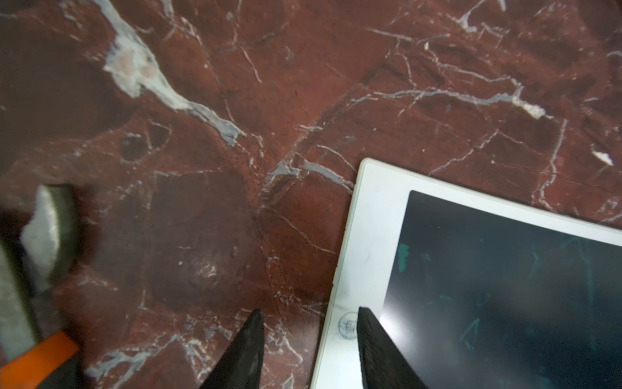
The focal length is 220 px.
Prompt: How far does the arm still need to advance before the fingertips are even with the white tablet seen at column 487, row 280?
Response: 2 cm

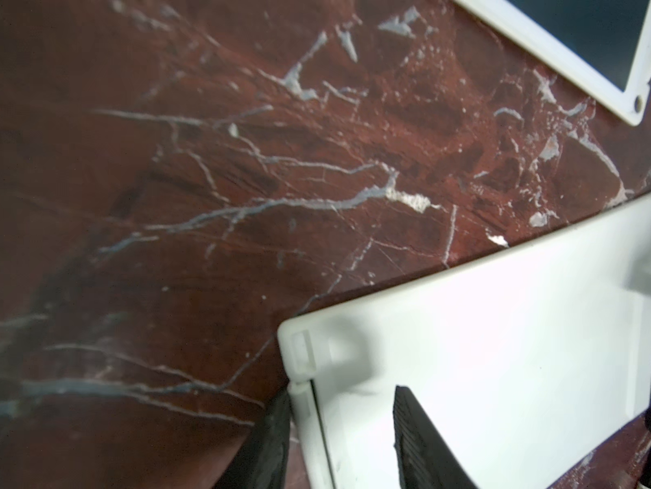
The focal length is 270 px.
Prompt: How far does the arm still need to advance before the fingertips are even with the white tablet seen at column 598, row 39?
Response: 9 cm

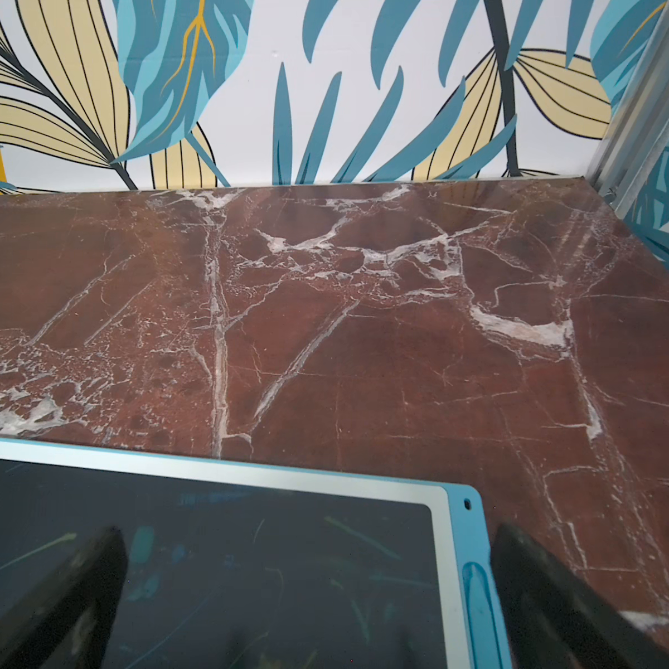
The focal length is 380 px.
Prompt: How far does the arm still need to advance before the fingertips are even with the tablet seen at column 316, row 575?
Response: 4 cm

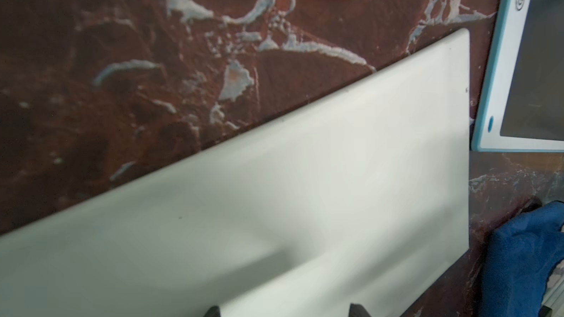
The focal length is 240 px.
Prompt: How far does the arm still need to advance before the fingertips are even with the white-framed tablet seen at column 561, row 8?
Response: 16 cm

